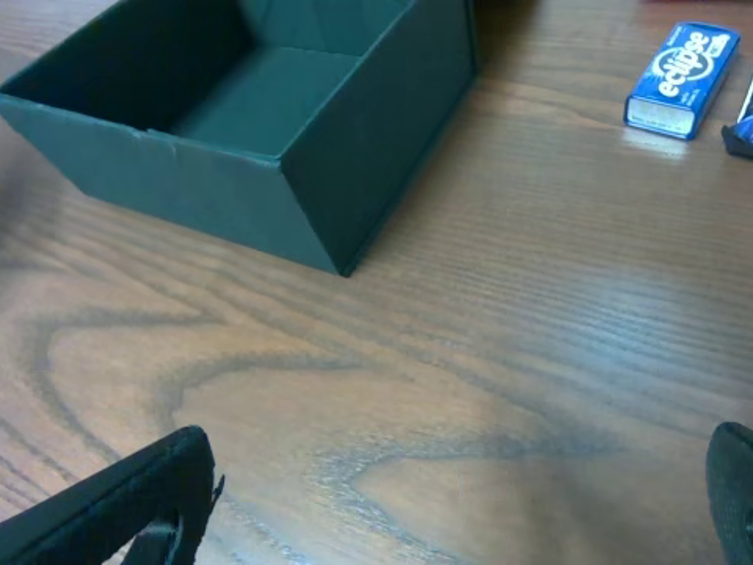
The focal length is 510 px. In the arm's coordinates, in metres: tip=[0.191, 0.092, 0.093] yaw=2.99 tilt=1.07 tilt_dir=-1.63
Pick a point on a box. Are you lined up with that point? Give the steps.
Box: at (242, 116)
Going straight down, the gripper lands at: (499, 554)
Offset right in the picture ≈ -0.164 m
Offset up in the picture ≈ 0.268 m
Picture right, in the arm's axes = (cos(yaw), sin(yaw)) = (cos(2.99), sin(2.99)) = (-0.989, 0.151)
Picture up, in the arm's axes = (-sin(yaw), cos(yaw)) = (-0.151, -0.989)
Move = offset right * picture right + offset up * picture up = -0.164 * (-0.989, 0.151) + 0.268 * (-0.151, -0.989) = (0.122, -0.290) m
New position = tip + move = (0.191, 0.092) + (0.122, -0.290) = (0.313, -0.198) m
Distance to move = sqrt(0.122^2 + (-0.290)^2) = 0.315 m
Lined up (within 0.02 m)? 0.315 >= 0.02, so no
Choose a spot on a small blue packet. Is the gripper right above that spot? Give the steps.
Small blue packet: at (667, 104)
Going straight down, the gripper lands at: (499, 554)
Offset right in the picture ≈ 0.101 m
Offset up in the picture ≈ 0.207 m
Picture right, in the arm's axes = (cos(yaw), sin(yaw)) = (cos(2.99), sin(2.99)) = (-0.989, 0.151)
Picture up, in the arm's axes = (-sin(yaw), cos(yaw)) = (-0.151, -0.989)
Move = offset right * picture right + offset up * picture up = 0.101 * (-0.989, 0.151) + 0.207 * (-0.151, -0.989) = (-0.131, -0.189) m
New position = tip + move = (0.191, 0.092) + (-0.131, -0.189) = (0.060, -0.097) m
Distance to move = sqrt((-0.131)^2 + (-0.189)^2) = 0.230 m
Lined up (within 0.02 m)? 0.230 >= 0.02, so no
